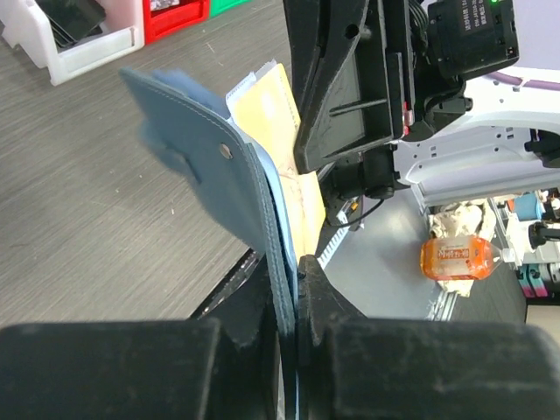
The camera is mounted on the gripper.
**The spot at pixel (88,52) or the card @ (276,101): which one is farther away from the camera? Tell me briefly.**
The spot at pixel (88,52).

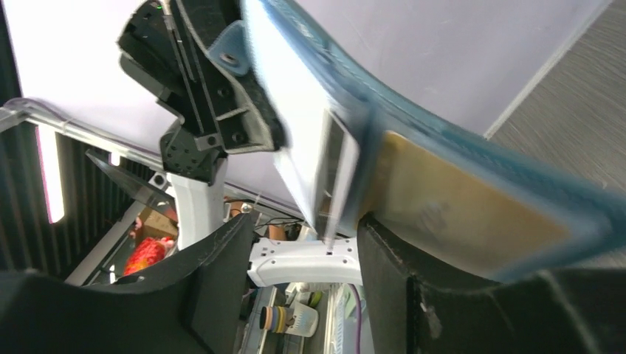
**The spot at pixel (260,83) or the pale credit card @ (295,140): which one is farther away from the camera? Tell me briefly.**
The spot at pixel (260,83).

